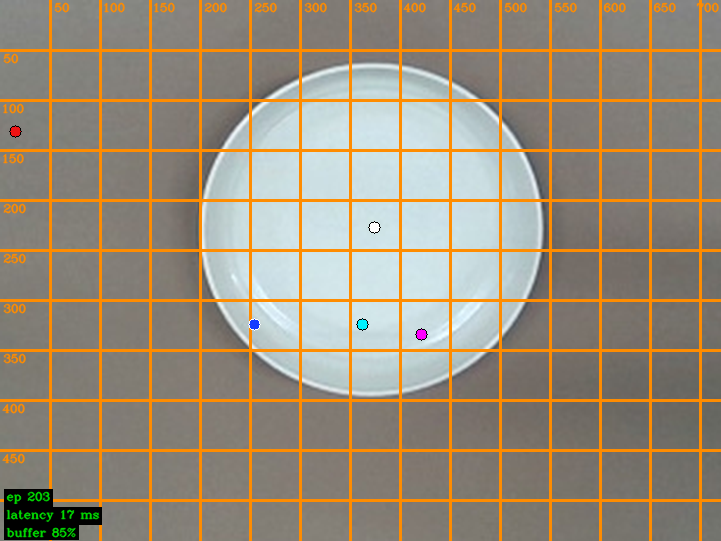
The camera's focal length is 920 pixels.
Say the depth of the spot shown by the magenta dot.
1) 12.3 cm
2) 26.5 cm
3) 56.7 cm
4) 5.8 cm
3
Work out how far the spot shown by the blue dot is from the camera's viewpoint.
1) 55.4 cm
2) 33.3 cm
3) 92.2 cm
1
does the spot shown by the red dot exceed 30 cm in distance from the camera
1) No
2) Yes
2
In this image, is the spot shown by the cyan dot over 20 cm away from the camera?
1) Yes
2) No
1
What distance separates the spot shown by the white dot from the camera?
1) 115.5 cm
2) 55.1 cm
2
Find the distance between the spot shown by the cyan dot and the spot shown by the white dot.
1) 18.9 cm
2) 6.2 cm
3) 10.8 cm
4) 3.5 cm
2
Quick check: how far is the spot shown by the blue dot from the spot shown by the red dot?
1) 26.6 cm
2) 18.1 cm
2
